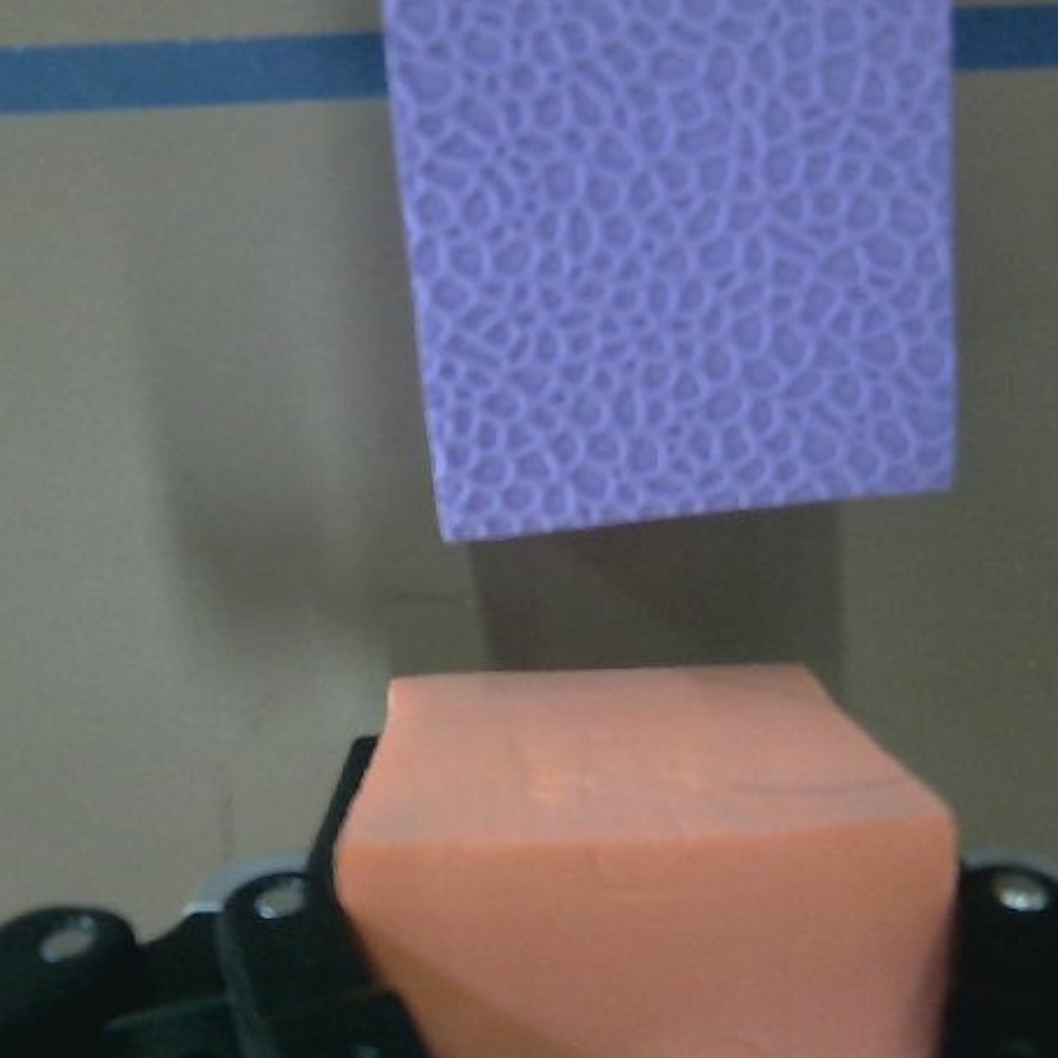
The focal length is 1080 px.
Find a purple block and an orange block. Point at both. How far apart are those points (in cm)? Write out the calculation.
Purple block: at (681, 245), depth ≈ 11.1 cm
Orange block: at (646, 877), depth ≈ 10.7 cm
Difference in the image plane ≈ 6.4 cm
Depth difference = 11.1 - 10.7 = 0.4 cm
Total distance = sqrt(difference in the image plane^2 + depth difference^2) = sqrt(6.4^2 + 0.4^2) = 6.4 cm
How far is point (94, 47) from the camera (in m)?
0.16
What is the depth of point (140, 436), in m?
0.17
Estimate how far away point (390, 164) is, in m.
0.17
